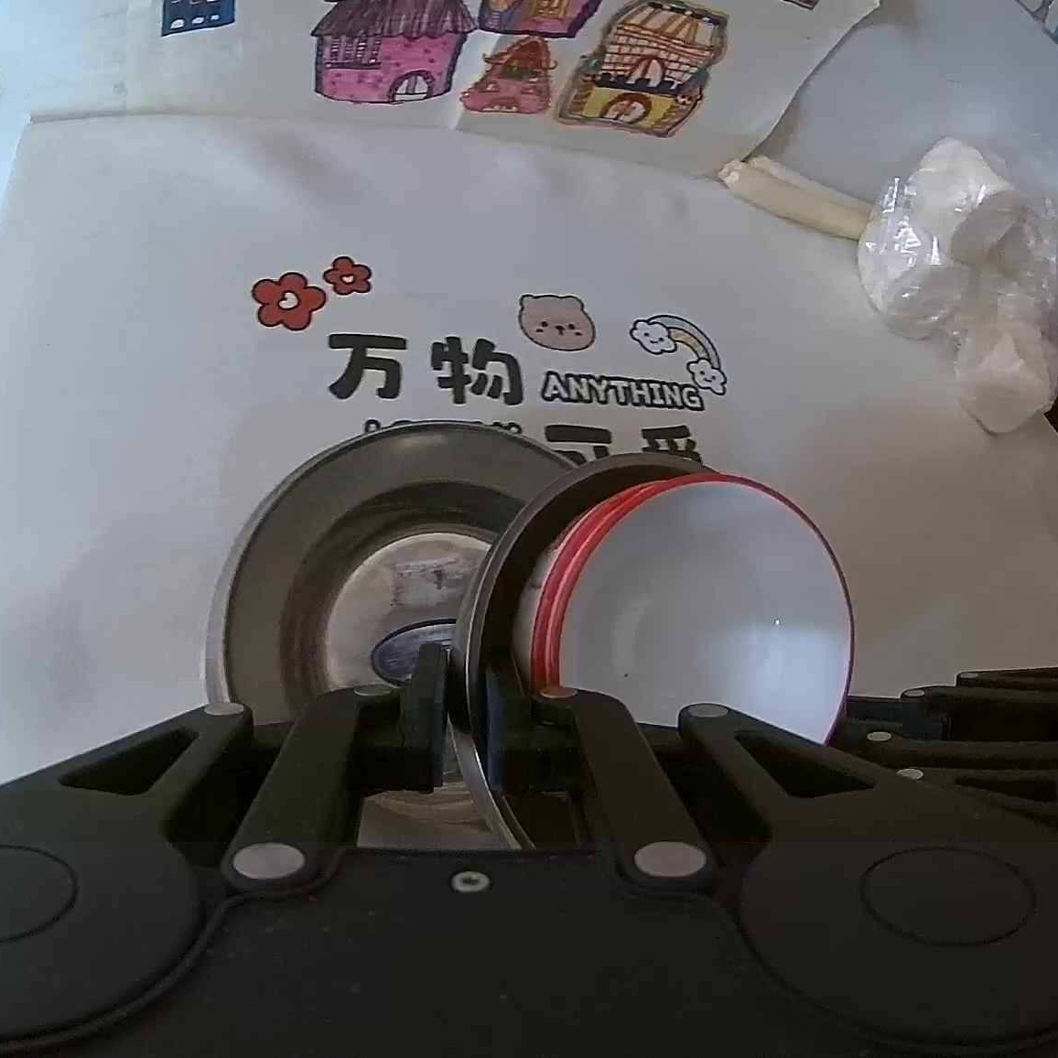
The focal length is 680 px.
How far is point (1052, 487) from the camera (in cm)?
42.0
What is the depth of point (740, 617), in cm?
16.8
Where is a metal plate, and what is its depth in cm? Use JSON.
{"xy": [369, 544], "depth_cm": 24.2}
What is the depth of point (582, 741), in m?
0.088
